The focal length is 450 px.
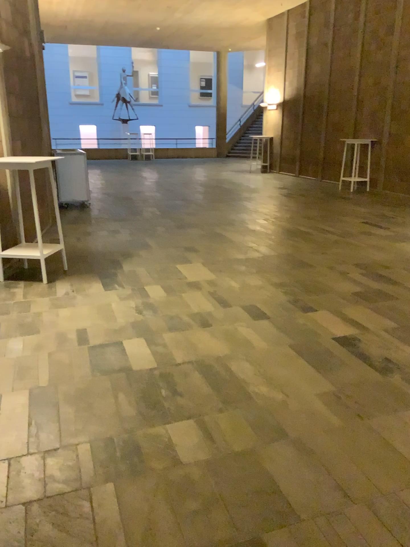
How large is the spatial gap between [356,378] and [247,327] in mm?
957

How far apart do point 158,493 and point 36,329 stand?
1.93 meters

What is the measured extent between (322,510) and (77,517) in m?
0.99

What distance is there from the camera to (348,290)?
4.27m

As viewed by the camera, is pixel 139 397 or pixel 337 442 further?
pixel 139 397

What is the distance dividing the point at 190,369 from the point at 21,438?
1060 millimetres

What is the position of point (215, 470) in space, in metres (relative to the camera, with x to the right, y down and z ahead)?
(0.05, 0.92, 2.06)

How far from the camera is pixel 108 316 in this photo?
12.1 ft

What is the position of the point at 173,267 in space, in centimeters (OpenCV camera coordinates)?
(-33, 0, 485)

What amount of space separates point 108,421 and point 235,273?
2553 mm

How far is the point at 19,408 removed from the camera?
248 centimetres

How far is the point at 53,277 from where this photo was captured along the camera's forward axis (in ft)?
14.9

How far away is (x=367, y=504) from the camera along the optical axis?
1881 millimetres

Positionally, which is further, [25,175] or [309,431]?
[25,175]

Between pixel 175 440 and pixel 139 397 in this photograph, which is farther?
pixel 139 397

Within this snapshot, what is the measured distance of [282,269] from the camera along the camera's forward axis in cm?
481

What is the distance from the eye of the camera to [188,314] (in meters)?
3.73

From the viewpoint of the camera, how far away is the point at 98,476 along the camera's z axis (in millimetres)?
2008

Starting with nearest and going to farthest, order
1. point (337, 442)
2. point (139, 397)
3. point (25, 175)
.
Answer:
point (337, 442)
point (139, 397)
point (25, 175)

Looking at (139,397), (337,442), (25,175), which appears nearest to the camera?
(337,442)

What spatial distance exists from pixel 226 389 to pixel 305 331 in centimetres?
101

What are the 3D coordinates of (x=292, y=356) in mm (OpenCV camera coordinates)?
(597, 603, 3057)

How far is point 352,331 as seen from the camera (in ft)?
11.3
